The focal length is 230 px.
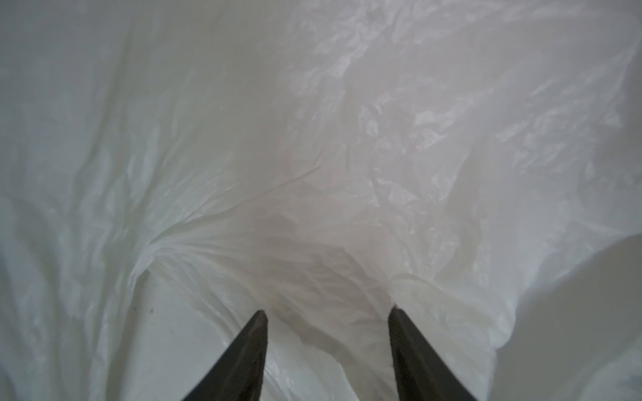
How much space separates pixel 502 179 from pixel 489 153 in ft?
0.046

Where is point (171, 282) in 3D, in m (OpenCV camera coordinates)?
(-0.084, 0.043, 0.118)

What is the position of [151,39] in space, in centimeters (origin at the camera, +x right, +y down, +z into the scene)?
(-9.5, -7.7, 11.9)

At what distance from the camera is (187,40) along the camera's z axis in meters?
0.119

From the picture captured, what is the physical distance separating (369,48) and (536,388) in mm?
189

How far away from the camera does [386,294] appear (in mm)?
119

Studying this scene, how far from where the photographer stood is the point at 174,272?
0.119 metres

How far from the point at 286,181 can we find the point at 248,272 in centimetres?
4.9

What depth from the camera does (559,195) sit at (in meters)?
0.116

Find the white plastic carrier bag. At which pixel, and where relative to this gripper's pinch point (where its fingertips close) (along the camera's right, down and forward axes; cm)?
(347,139), offset (1.1, -7.8, 2.3)

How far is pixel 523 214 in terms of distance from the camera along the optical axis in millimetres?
117

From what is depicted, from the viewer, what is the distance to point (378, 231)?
11.8cm

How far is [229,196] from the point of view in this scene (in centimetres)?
11.9

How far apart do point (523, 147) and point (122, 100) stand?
21.1cm

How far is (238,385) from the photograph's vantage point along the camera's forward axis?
7.1 centimetres
